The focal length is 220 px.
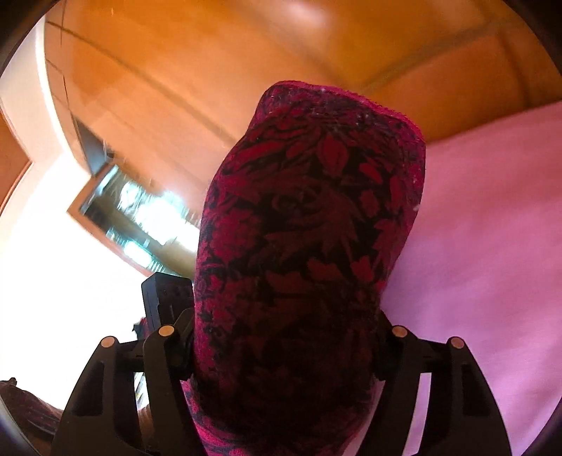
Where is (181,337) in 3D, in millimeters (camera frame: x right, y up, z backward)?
(-44, -44, -80)

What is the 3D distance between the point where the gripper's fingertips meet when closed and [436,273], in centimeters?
16.2

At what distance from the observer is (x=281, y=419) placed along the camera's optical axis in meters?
0.060

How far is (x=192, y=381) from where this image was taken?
2.75 inches

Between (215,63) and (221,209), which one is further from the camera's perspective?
(215,63)

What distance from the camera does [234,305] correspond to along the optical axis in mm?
68

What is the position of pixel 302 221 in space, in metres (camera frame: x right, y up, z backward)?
(0.006, 0.005, -0.070)

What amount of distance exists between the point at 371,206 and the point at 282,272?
1.49 inches

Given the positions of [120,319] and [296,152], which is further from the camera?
[120,319]

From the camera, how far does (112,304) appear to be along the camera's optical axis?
181.8 cm

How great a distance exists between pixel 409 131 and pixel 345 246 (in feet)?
0.216

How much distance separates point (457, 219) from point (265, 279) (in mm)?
234

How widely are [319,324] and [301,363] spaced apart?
0.050ft

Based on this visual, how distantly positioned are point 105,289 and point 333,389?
268.7 cm

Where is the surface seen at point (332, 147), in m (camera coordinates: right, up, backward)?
(0.018, 0.033, -0.074)

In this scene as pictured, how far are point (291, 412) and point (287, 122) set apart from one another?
112 mm

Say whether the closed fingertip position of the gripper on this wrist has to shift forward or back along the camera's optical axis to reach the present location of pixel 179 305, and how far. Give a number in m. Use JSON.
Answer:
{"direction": "forward", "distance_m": 0.099}

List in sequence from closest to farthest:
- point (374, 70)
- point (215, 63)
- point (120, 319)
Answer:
point (374, 70) < point (215, 63) < point (120, 319)

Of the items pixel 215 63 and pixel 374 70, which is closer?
pixel 374 70

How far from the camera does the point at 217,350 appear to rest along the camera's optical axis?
6.6cm

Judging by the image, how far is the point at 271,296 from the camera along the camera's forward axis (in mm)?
67

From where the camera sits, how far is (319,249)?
68 millimetres

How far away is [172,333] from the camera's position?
7.7cm

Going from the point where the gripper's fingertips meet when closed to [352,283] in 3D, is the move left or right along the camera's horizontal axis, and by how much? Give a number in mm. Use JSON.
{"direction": "right", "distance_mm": 22}

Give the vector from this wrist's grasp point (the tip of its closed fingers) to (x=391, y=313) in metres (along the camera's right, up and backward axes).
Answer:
(0.112, -0.044, -0.068)

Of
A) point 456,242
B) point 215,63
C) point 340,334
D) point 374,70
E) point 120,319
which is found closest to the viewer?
point 340,334

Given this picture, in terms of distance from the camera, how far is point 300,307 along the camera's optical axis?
6.6cm
